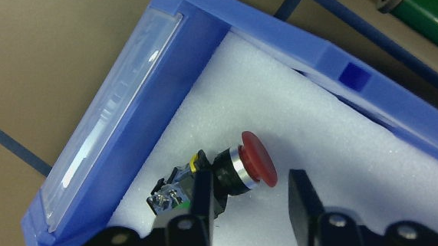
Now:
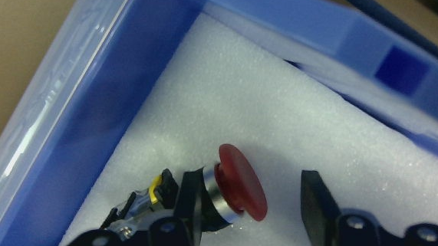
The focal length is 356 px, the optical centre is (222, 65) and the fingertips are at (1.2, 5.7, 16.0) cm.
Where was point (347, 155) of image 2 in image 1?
[341, 143]
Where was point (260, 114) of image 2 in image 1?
[273, 110]
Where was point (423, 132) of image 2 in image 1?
[398, 126]
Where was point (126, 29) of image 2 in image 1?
[175, 46]
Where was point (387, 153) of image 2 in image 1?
[373, 142]
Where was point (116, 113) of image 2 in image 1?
[163, 109]
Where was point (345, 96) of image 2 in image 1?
[339, 97]
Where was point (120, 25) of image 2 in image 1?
[171, 44]
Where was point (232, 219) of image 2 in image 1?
[251, 186]
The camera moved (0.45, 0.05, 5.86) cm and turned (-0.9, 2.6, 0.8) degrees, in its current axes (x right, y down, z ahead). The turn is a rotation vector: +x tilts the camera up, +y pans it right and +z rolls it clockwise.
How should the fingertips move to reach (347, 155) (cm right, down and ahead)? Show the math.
Match in image 1: (341, 143)
Lens distortion: small
Without the rotation = (341, 143) rotated by (0.9, -2.6, -0.8) degrees = (324, 135)
Parallax in x = 324 − 347 = -23 px
Pixels from centre = 324 − 222 = 102 px
Depth = (focal length × move right − pixels from centre × move ahead) ÷ parallax = (356 × 0.45 − 102 × 5.86) ÷ (-23) = (160.2 − 597.72) ÷ (-23) = -437.52 ÷ (-23) = 19.0 cm
Right of the camera = (x − centre x) × depth ÷ focal length = (347 − 222) × 19.0 ÷ 356 = 6.7 cm
Down from the camera = (y − centre y) × depth ÷ focal length = (155 − 65) × 19.0 ÷ 356 = 4.8 cm
From the fingertips = (right, down, depth) − fingertips = (6.7, 4.8, 19.0) − (1.2, 5.7, 16.0) = (5.5, -0.9, 3.0) cm
If I closed now, would that point be between the fingertips? no
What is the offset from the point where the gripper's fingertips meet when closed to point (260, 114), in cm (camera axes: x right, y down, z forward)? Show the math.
Match in image 1: (273, 110)
Lens distortion: small, but there's too little parallax to triangulate reliably
Estimated depth ≈ 19.0 cm
Right of the camera = (x − centre x) × depth ÷ focal length = (260 − 222) × 19.0 ÷ 356 = 2.0 cm
Down from the camera = (y − centre y) × depth ÷ focal length = (114 − 65) × 19.0 ÷ 356 = 2.6 cm
From the fingertips = (right, down, depth) − fingertips = (2.0, 2.6, 19.0) − (1.2, 5.7, 16.0) = (0.8, -3.1, 3.0) cm
If I closed now, would that point be between the fingertips? no
